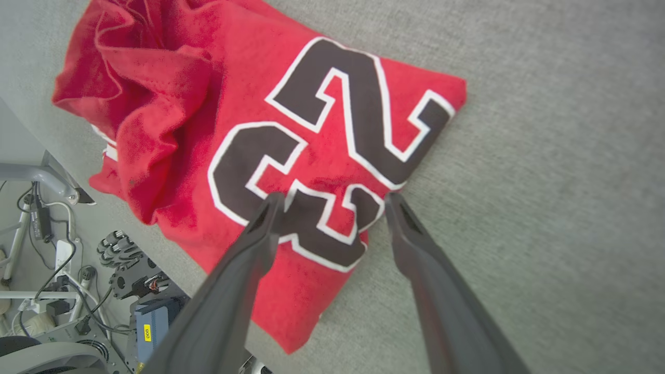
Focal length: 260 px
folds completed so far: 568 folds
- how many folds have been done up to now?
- 568 folds
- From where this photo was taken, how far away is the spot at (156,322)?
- 44.8 cm
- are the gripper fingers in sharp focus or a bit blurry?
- a bit blurry
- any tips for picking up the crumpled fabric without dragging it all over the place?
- pinch an edge and lift gently
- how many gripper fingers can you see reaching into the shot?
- there are two gripper fingers.
